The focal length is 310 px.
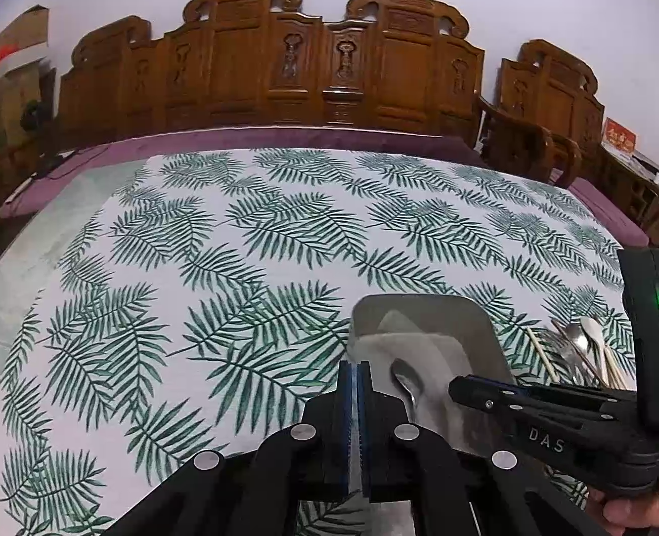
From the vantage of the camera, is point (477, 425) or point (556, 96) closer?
point (477, 425)

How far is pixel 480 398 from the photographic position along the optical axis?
16.2cm

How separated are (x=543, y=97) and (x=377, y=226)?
1378 millimetres

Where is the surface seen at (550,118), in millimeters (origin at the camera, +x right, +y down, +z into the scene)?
(1049, -769, 1110)

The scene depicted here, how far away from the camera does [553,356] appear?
0.894 ft

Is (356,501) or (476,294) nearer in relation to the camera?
(356,501)

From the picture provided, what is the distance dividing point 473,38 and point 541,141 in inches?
28.26

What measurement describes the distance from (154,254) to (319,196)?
26.5cm

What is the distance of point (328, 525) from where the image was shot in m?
0.161

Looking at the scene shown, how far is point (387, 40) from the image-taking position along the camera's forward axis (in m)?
1.024

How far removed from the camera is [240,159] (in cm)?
60.1

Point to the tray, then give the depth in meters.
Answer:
[481, 324], 0.250 meters

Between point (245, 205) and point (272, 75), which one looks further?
point (272, 75)

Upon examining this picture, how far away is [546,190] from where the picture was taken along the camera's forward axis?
0.650 metres

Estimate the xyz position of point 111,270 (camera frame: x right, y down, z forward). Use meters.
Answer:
(-0.291, -0.003, 0.340)

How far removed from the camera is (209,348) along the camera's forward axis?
0.267 m

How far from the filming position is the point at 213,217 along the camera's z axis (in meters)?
0.431

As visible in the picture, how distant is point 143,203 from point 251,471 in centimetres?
53.3
